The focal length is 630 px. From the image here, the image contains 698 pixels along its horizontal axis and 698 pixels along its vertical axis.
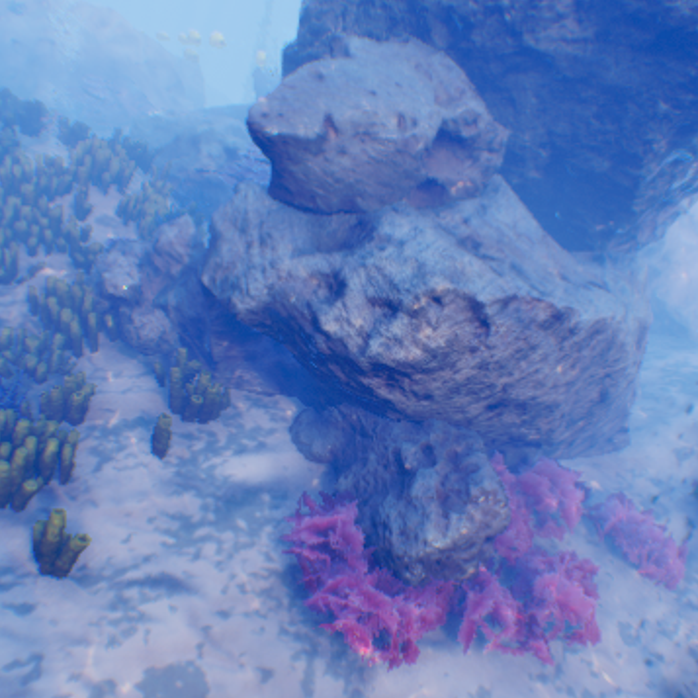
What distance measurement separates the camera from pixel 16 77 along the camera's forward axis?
71.9ft

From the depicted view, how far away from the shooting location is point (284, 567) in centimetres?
675

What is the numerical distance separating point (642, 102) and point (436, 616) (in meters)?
7.43

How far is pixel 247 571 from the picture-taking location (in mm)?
6523

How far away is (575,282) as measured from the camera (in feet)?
30.0

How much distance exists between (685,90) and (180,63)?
1125 inches

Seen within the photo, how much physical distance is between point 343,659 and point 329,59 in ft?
23.3

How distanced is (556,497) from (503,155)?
17.6 ft

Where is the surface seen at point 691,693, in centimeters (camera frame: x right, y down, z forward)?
(438, 441, 754)

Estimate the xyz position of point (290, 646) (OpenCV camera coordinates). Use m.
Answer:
(-0.55, 2.86, 5.88)

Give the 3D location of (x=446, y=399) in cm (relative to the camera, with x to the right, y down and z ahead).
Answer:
(122, 64, 762)

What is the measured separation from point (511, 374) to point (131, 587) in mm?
4811

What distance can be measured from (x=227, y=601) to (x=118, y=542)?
1280 mm

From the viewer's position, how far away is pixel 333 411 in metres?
8.53

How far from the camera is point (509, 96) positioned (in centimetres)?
977

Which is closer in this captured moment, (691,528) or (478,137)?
(478,137)

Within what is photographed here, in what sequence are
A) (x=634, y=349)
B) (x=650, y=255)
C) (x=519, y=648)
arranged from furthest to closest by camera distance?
(x=650, y=255) > (x=634, y=349) > (x=519, y=648)

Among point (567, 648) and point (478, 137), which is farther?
point (478, 137)

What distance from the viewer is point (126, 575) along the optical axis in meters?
5.98

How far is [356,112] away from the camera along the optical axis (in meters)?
7.90

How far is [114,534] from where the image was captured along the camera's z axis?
6443mm

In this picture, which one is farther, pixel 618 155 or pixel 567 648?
pixel 618 155

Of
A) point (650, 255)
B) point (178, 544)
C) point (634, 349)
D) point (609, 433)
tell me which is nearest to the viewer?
point (178, 544)
